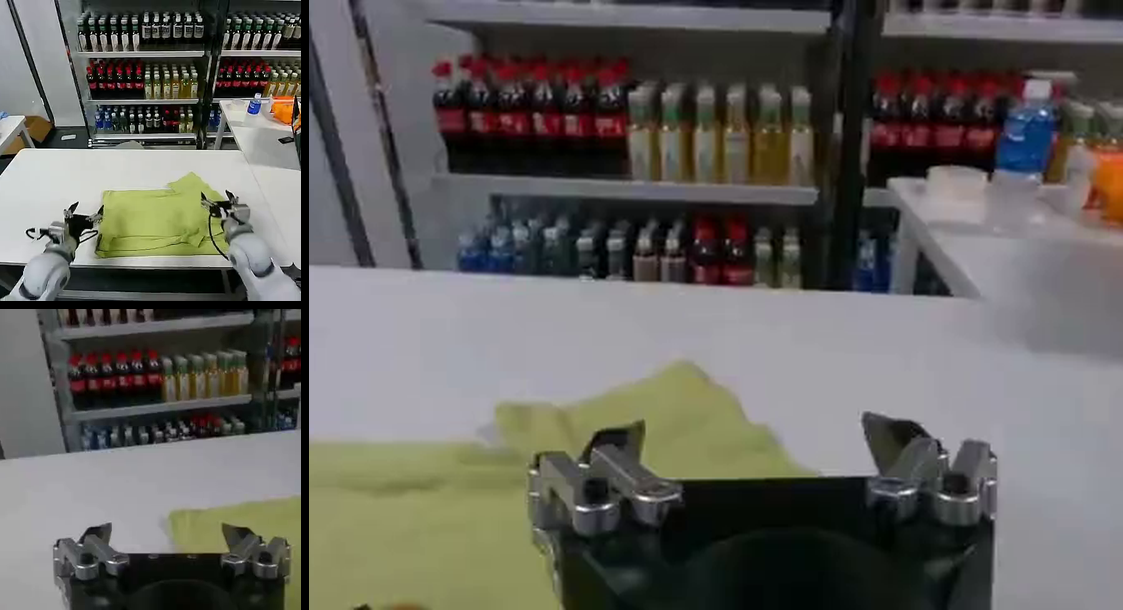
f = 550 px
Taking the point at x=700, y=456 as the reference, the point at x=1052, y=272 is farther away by 297 mm.
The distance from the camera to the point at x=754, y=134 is 1231 mm.
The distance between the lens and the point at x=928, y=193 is 966 mm.
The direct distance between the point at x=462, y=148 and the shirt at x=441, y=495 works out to 1183 mm.
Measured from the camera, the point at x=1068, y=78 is 1362 mm away.
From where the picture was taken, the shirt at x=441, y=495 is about 313 mm away.
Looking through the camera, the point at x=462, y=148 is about 1307 mm away.
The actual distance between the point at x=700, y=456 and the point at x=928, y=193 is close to 793 mm.
